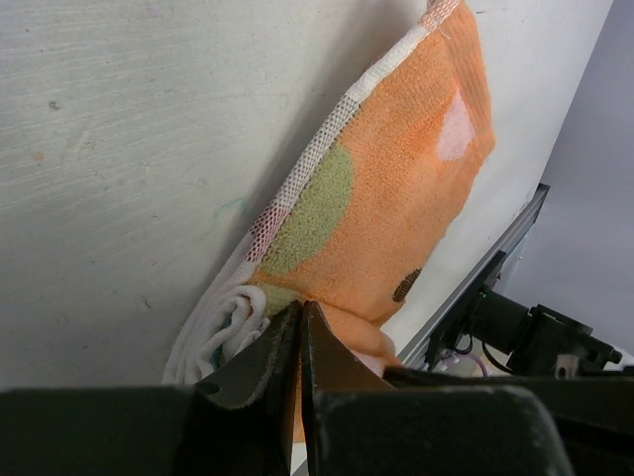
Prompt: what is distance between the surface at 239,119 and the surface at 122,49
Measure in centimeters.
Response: 3.5 cm.

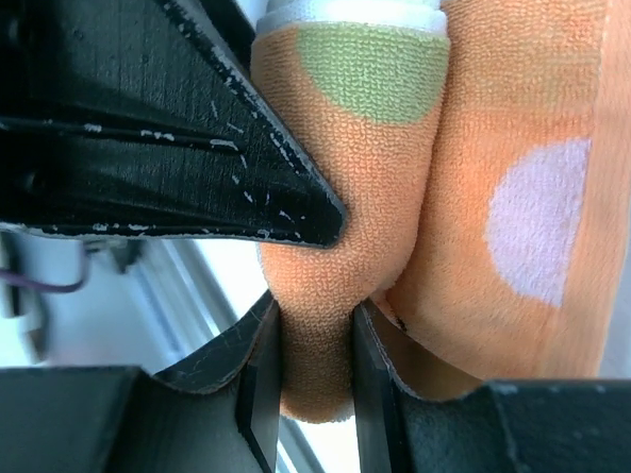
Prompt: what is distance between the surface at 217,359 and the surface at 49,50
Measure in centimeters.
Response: 7.2 cm.

